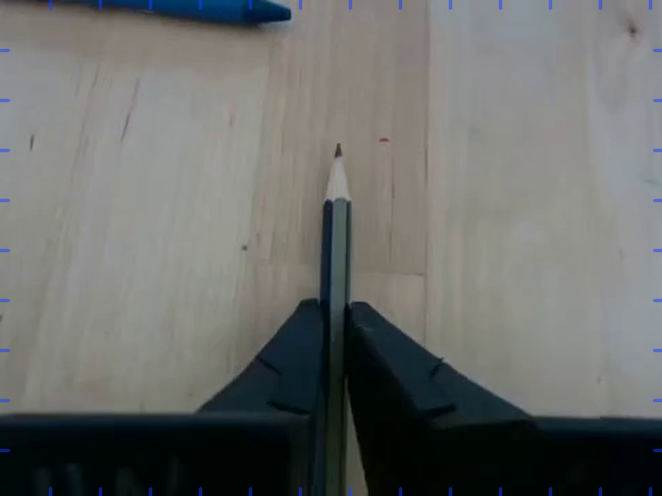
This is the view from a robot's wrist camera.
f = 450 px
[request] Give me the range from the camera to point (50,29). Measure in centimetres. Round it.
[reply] 9
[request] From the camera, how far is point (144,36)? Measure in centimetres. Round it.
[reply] 9
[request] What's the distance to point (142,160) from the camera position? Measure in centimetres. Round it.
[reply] 9
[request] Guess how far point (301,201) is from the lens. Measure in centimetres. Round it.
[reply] 9
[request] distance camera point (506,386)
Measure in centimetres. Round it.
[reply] 9
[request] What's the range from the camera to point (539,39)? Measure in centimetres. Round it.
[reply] 11
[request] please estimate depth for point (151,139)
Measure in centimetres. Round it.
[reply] 9
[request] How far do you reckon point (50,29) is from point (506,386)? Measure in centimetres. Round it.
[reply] 12
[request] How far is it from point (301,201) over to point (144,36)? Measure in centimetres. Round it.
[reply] 5
